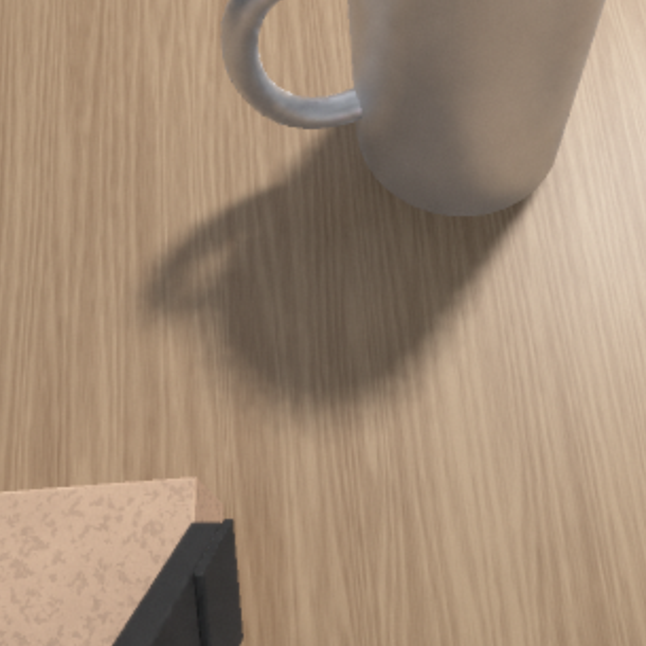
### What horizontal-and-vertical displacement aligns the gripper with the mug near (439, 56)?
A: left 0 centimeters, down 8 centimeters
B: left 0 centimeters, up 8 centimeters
B

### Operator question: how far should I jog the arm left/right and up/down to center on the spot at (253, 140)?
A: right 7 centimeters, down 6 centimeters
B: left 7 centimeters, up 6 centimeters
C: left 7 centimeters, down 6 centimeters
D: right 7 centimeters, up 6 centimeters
B

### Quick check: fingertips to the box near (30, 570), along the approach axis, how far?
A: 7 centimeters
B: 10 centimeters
A

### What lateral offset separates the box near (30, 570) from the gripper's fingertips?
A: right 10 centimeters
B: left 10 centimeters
B

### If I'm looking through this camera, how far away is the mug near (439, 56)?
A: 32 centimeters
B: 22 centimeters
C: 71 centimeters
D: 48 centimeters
B

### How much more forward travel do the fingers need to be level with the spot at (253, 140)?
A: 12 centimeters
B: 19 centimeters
B

